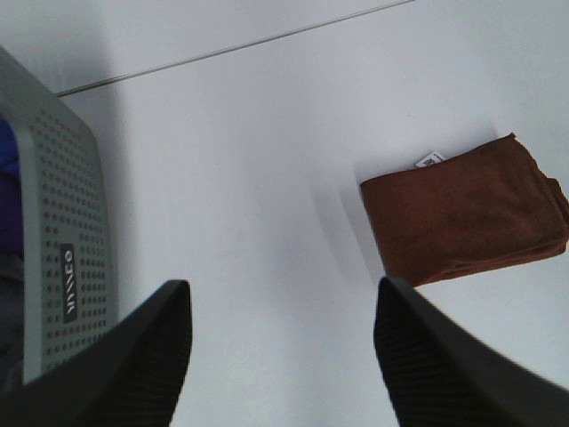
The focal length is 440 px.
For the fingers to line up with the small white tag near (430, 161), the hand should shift 15.5 centimetres to the right.
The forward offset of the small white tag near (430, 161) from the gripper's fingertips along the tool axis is 32.5 centimetres.
